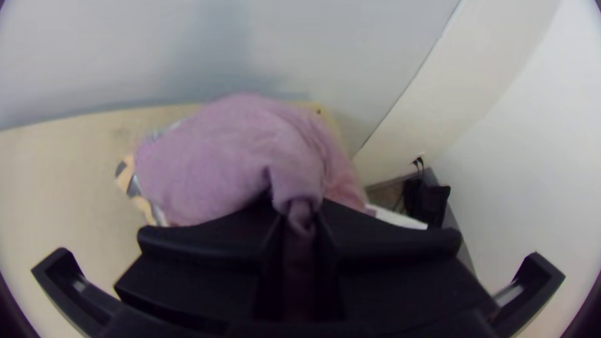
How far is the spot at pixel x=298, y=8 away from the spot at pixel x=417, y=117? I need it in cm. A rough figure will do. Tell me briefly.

Close to 59 cm.

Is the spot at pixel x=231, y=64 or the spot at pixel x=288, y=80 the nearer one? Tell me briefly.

Going with the spot at pixel x=231, y=64.

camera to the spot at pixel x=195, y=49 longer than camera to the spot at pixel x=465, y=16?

no

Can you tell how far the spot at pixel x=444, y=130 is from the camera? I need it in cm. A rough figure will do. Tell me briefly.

87 cm.

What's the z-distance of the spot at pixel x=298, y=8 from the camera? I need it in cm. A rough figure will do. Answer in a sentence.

That's 24 cm.

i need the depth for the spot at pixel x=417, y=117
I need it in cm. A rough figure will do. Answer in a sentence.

The spot at pixel x=417, y=117 sits about 66 cm away.

